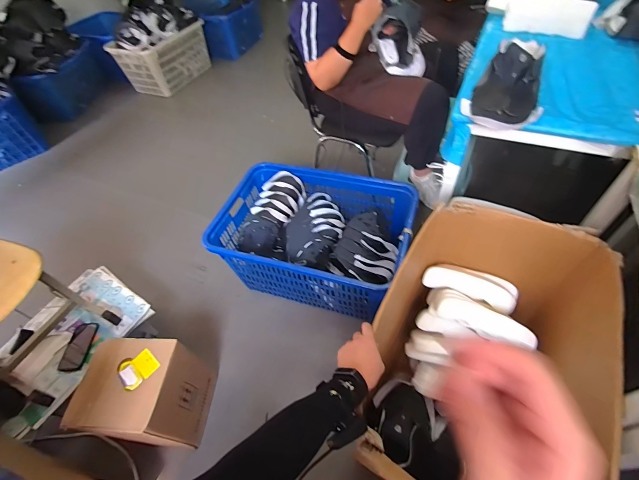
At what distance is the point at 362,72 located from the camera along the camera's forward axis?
1276mm

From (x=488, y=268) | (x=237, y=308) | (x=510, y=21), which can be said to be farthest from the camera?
(x=237, y=308)

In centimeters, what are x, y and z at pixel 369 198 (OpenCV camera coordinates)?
(22.3, -18.4, 140.1)

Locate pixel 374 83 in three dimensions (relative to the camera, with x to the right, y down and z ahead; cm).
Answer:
(22.3, -62.9, 126.8)

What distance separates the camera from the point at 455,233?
1044 mm

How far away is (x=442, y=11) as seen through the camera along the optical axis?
178.0cm

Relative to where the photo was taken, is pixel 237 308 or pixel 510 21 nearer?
pixel 510 21

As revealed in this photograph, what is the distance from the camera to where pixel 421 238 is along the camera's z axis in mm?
834

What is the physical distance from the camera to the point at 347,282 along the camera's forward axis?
3.508 feet

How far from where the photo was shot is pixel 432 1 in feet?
5.88

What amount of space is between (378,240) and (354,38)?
736 mm

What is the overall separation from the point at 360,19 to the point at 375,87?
241mm

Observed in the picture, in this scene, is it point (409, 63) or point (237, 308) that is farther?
point (237, 308)

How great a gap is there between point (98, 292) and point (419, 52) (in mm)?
1569

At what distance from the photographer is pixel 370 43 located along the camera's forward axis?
51.08 inches

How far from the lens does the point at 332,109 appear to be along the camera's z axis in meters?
1.39

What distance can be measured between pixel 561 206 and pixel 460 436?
7.042 ft

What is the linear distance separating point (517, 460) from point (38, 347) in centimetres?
147.8

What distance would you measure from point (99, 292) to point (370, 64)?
1419mm

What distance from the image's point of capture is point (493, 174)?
6.559 feet

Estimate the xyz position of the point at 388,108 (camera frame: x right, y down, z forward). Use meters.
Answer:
(0.279, -0.529, 1.269)

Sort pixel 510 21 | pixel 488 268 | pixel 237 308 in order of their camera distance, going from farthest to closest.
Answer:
pixel 237 308 → pixel 510 21 → pixel 488 268
